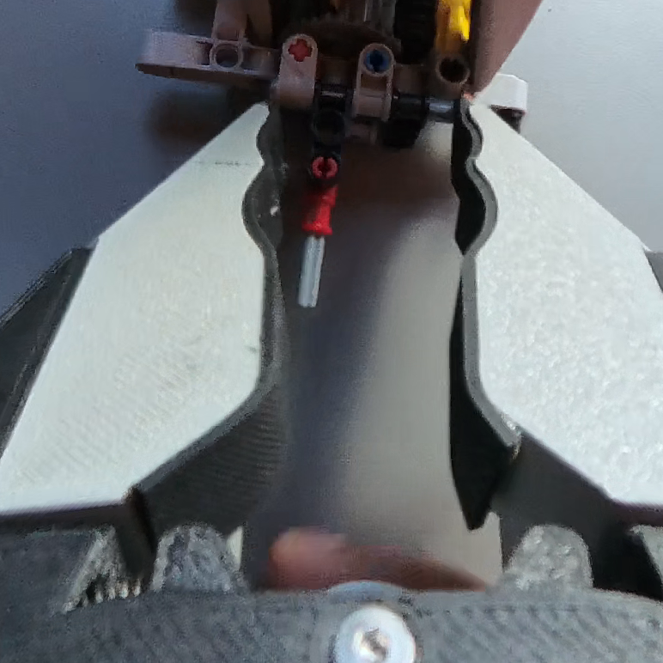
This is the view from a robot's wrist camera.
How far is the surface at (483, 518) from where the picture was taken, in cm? The surface at (483, 518) sits about 15.1 centimetres away.
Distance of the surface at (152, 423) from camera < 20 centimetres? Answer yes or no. Yes.
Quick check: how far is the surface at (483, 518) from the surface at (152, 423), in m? The distance is about 0.094 metres.
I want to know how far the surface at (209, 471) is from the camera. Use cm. Roughly 7.3 centimetres from the viewpoint.
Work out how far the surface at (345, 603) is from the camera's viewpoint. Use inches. About 2.3 inches from the camera.
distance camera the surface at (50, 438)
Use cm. Estimated at 7.5 centimetres.
